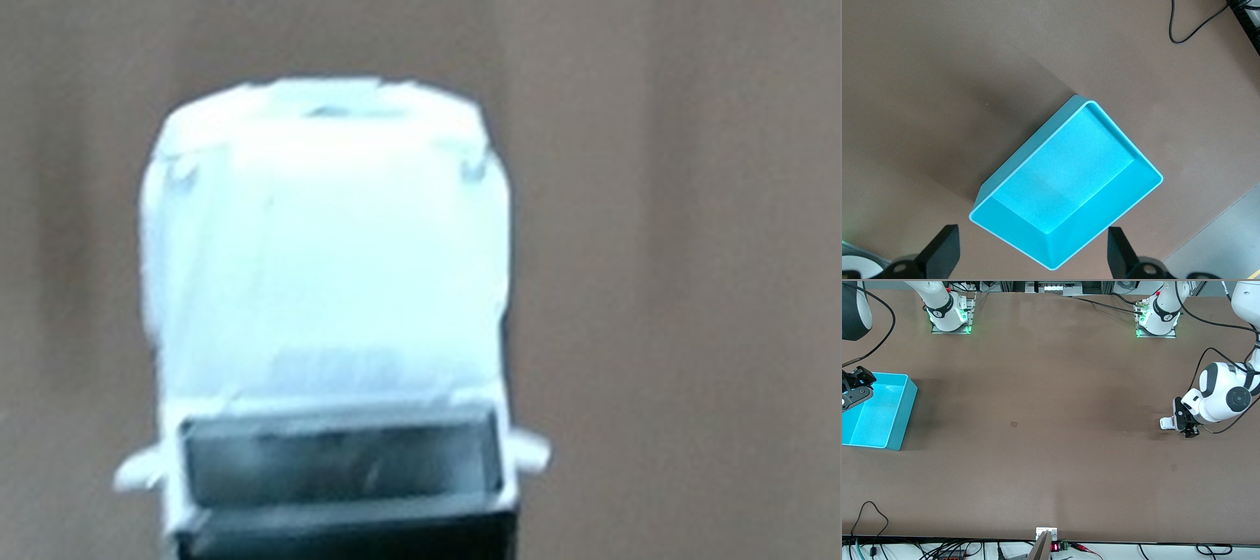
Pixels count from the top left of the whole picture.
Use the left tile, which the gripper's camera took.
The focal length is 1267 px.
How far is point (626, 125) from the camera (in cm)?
20.5
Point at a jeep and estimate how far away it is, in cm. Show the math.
Position in the image: (333, 353)
Endpoints: (163, 505), (516, 505)
Size in the image = 516 - 163 = 353 px
True size ~ 4.5 cm
Distance from the camera = focal length * true size / size in the image = 1267 * 4.5 / 353 = 16.2 cm
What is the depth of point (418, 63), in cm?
19.9
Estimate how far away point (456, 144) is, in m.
0.178
